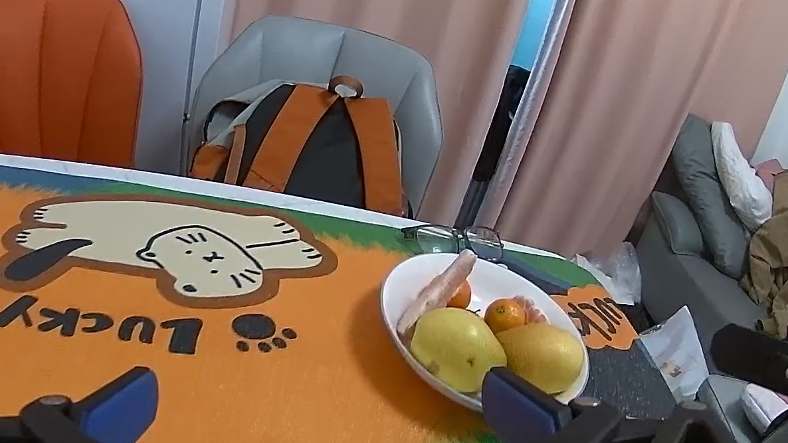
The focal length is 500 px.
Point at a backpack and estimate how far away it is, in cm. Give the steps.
Position in the image: (305, 141)
Edges: (209, 115), (400, 151)
Span in the image = sqrt((400 - 209)^2 + (151 - 115)^2) = 194 px
Actual span ≈ 34.5 cm
Distance from the camera = focal length * actual span / span in the image = 500 * 34.5 / 194 = 88.9 cm
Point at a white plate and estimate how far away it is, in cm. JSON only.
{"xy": [493, 282], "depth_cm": 48.7}
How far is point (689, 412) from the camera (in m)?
0.076
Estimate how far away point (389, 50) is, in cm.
89.9
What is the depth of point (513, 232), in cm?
187.7
